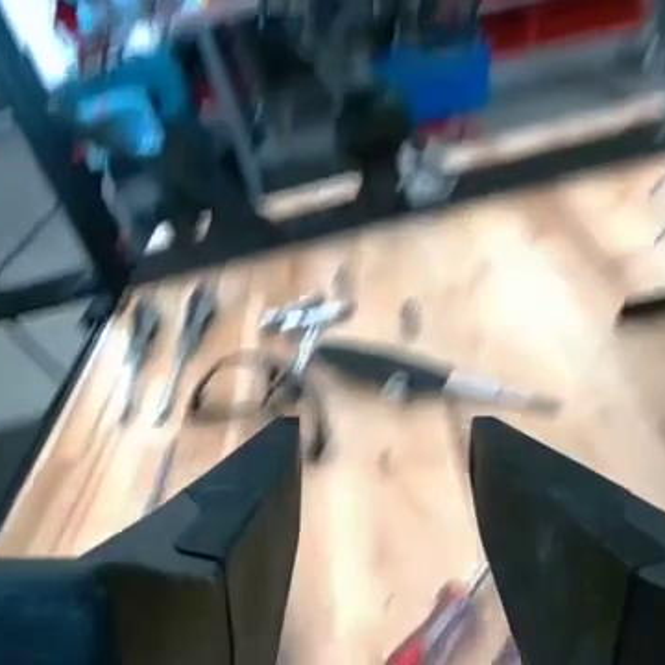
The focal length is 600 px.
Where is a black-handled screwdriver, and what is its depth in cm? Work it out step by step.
Location: (412, 377)
Opposite edges: (315, 351), (532, 411)
Span in pixels = sqrt((532 - 315)^2 + (411 - 351)^2) = 225 px
Real span: about 18.6 cm
Depth = focal length * real span / span in pixels = 600 * 18.6 / 225 = 49.6 cm
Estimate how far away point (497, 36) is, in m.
3.258
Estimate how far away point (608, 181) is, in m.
0.675
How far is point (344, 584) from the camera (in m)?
0.353
